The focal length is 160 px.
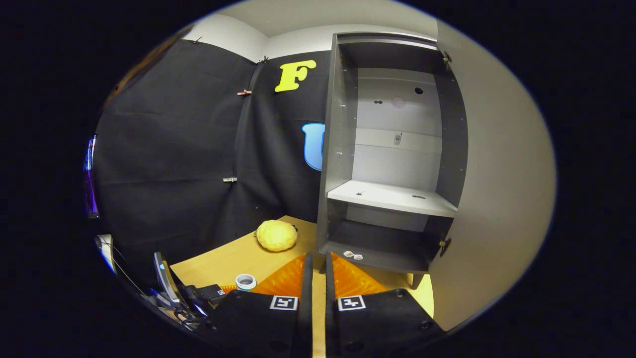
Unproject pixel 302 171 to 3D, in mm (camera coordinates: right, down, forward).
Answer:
(-94, -73, 884)

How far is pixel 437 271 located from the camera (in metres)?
0.254

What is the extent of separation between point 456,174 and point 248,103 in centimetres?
125.1

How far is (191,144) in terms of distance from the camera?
664mm

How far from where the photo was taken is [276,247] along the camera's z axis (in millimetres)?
581

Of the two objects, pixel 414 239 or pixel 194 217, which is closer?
pixel 414 239

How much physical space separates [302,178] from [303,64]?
908 millimetres

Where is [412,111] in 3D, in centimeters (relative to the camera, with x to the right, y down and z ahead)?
(37.0, -32.1, 49.7)

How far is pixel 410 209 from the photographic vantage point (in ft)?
1.070

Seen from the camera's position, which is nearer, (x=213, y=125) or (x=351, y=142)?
(x=351, y=142)

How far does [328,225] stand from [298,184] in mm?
481

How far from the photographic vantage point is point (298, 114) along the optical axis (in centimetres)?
85.6

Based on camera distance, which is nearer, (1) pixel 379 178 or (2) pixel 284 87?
(1) pixel 379 178

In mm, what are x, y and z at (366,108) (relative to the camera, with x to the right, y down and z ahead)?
(199, -352, 574)

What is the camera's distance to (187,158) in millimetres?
652

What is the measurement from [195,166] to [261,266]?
71.5 centimetres

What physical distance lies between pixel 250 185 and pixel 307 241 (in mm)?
596

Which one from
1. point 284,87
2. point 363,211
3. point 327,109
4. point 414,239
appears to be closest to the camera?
point 327,109

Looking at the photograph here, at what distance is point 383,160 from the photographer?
1.883 ft

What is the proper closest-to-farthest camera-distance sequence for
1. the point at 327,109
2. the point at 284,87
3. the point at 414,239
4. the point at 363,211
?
1. the point at 327,109
2. the point at 414,239
3. the point at 363,211
4. the point at 284,87

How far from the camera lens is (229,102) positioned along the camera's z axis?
830 mm

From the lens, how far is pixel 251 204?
3.373ft

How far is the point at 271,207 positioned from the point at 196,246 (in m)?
0.602
